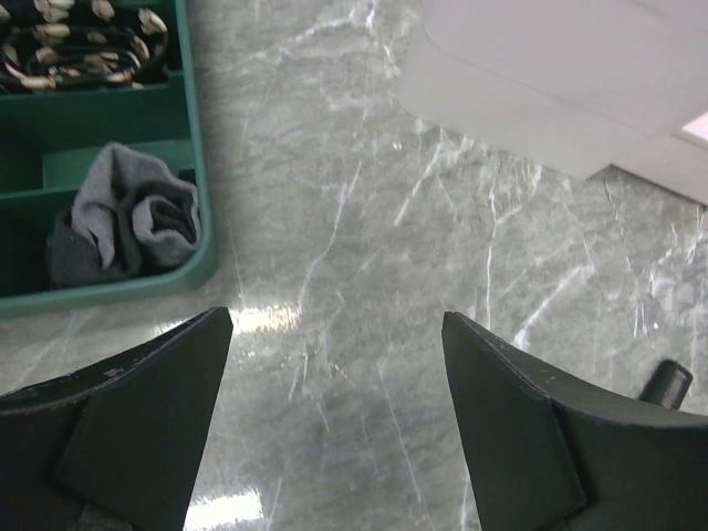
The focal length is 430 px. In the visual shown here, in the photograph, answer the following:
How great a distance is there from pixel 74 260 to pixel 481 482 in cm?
21.8

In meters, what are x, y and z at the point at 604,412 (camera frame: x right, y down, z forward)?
(0.039, 0.022, 0.066)

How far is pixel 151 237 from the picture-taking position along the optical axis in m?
0.222

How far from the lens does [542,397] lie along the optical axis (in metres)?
0.076

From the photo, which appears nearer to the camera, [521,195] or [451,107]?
[451,107]

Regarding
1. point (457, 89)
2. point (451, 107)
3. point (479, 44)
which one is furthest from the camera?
point (451, 107)

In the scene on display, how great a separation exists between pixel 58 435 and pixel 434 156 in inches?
12.97

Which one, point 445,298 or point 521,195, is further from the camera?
point 521,195

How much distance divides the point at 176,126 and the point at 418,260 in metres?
0.199

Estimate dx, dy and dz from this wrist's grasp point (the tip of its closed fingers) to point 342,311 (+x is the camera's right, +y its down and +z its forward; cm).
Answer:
(-0.1, 1.4, 16.5)

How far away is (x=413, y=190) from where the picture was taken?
13.49 inches

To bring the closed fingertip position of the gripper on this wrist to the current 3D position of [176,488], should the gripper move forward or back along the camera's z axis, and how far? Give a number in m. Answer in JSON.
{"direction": "back", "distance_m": 0.043}

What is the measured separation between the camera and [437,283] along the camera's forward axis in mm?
329

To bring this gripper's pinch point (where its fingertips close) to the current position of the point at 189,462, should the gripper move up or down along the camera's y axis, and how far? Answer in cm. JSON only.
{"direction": "down", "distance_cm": 3.5}

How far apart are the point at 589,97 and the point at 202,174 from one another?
0.247m

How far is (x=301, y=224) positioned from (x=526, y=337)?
0.630 ft

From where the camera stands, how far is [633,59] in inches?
9.59

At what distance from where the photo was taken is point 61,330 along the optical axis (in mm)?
283

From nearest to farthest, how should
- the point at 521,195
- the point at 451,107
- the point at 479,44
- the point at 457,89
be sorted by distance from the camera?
the point at 479,44 → the point at 457,89 → the point at 451,107 → the point at 521,195

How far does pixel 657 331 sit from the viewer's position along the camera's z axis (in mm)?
350

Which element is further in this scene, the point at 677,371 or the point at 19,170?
the point at 677,371

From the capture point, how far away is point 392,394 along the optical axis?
1.007ft

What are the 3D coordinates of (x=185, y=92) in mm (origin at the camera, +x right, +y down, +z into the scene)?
(-103, -108, 265)

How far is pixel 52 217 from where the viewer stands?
10.35 inches

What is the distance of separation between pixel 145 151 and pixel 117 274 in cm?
13.4

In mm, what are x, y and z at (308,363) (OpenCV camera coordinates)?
(-31, 66, 303)

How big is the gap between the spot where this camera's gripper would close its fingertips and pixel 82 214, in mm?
156
